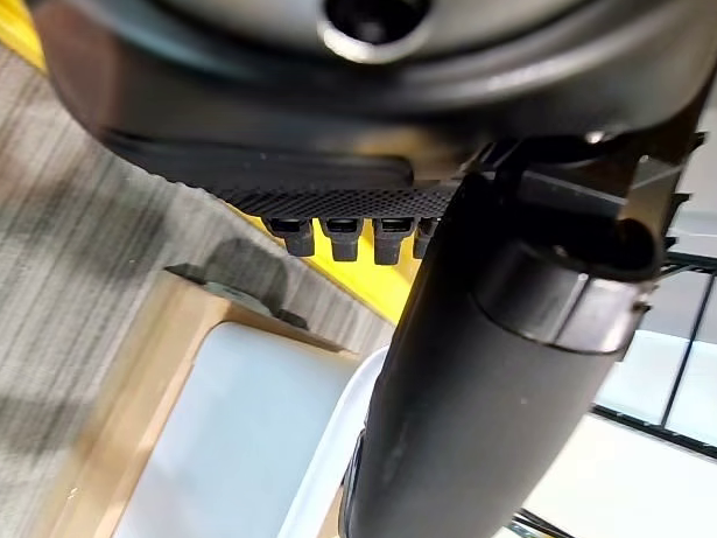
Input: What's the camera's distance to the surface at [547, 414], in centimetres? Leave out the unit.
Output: 6.1
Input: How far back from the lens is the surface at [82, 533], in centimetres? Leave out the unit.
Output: 48.1
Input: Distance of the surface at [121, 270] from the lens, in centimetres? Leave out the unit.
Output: 55.4
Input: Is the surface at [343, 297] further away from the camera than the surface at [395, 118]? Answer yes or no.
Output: Yes
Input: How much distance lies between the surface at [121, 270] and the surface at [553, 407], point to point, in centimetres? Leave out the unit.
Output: 63.4
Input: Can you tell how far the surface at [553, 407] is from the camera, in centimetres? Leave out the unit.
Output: 6.0
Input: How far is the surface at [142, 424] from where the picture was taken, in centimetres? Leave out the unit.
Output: 49.5
